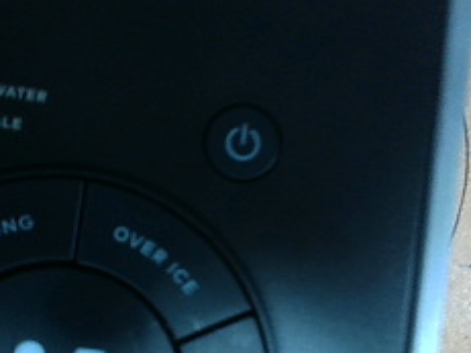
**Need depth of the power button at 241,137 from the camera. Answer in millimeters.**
The z-distance from the camera to the power button at 241,137 is 99 millimeters.

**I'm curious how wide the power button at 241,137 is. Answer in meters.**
The true width of the power button at 241,137 is 0.011 meters.

